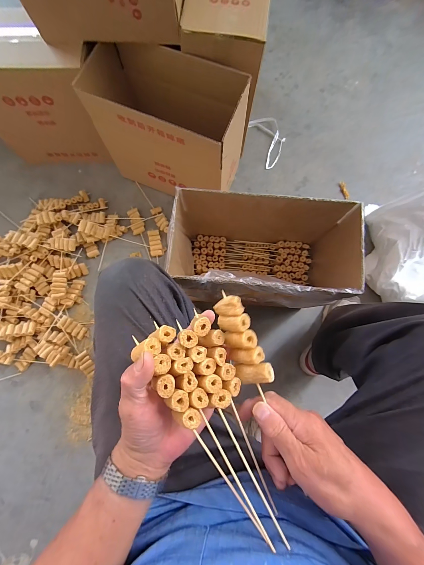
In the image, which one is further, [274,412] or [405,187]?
[405,187]

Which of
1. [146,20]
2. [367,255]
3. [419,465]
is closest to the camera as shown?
[419,465]

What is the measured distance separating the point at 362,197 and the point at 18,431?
4.230ft

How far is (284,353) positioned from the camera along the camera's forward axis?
76.2 cm

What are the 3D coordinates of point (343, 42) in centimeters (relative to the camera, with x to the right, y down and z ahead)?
(51.2, -93.6, 96.8)

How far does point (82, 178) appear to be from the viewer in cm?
90.8

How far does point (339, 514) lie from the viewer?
212 millimetres

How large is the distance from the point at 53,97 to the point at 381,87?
44.03 inches

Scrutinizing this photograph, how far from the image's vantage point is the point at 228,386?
0.824 ft

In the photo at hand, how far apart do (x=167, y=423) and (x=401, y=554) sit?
219 millimetres

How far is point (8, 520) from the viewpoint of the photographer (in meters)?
0.67

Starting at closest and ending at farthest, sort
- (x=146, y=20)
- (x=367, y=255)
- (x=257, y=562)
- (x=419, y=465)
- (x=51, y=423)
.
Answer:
(x=257, y=562)
(x=419, y=465)
(x=146, y=20)
(x=51, y=423)
(x=367, y=255)

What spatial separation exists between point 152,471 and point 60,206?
88.5 centimetres

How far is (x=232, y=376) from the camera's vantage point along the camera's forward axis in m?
0.25

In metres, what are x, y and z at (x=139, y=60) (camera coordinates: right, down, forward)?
(-0.194, -0.596, 0.668)

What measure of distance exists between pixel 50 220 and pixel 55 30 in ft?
1.57

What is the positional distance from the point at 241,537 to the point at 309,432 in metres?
0.12

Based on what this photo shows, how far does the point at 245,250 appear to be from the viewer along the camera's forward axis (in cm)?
76.3

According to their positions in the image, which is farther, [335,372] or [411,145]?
[411,145]

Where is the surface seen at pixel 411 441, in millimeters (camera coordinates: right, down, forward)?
(230, 183, 287)

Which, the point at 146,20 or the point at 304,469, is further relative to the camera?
the point at 146,20

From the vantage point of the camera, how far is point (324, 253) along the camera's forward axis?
2.145ft

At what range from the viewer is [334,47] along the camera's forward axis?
0.97 meters
